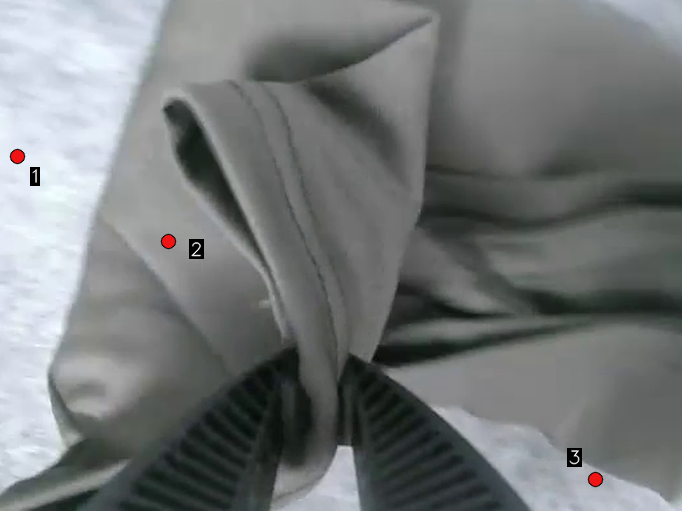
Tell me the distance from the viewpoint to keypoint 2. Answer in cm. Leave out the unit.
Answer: 17.7
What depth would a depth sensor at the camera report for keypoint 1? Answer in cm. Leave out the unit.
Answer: 18.3
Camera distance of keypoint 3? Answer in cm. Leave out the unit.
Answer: 22.4
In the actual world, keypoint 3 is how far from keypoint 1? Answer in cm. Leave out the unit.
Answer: 23.3
